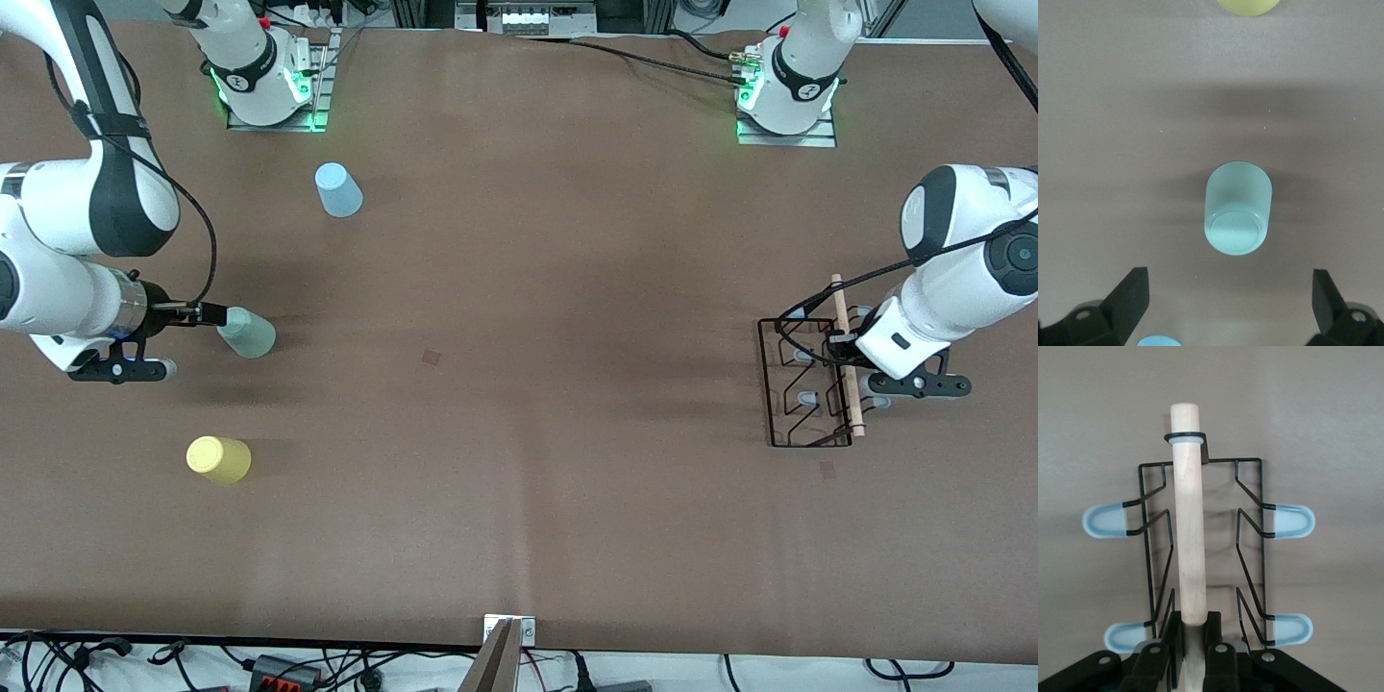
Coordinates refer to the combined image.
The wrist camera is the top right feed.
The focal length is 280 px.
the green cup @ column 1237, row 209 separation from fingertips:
83 mm
